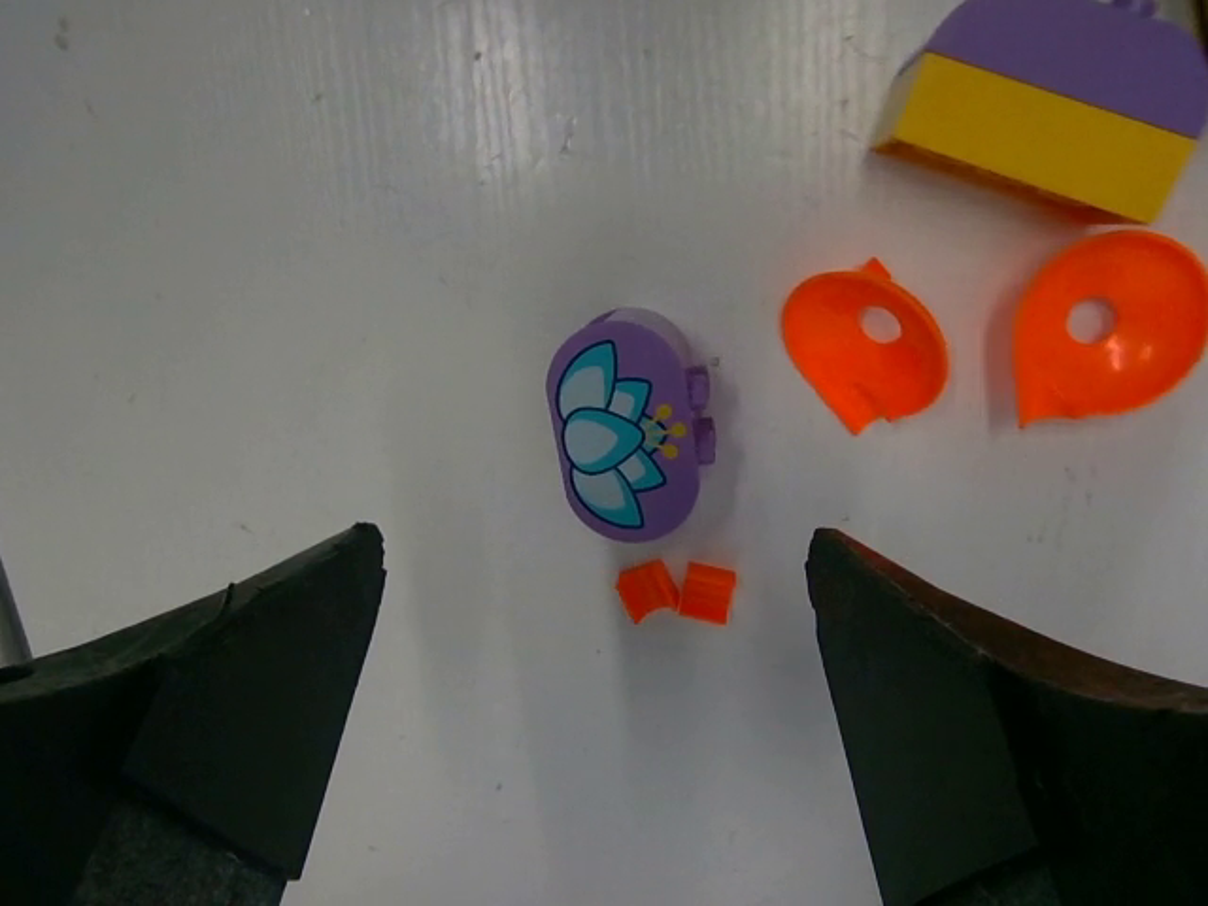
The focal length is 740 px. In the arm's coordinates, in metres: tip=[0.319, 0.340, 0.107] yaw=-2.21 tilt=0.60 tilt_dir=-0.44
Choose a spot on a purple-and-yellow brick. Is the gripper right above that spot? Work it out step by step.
Purple-and-yellow brick: at (1071, 102)
Where the gripper would land: (630, 456)
Gap right in the picture ≈ 0.099 m
Gap up in the picture ≈ 0.088 m
Picture right, in the arm's axes = (cos(yaw), sin(yaw)) = (cos(-2.21), sin(-2.21)) = (-0.597, -0.803)
Picture up, in the arm's axes = (-sin(yaw), cos(yaw)) = (0.803, -0.597)
Move = gap right × picture right + gap up × picture up = 0.099 × (-0.597, -0.803) + 0.088 × (0.803, -0.597) = (0.012, -0.132) m
Goal = tip + move = (0.319, 0.340) + (0.012, -0.132) = (0.331, 0.208) m
Distance to move = √(0.012² + (-0.132)²) = 0.133 m
Lined up (within 0.02 m)? 0.133 ≥ 0.02, so no
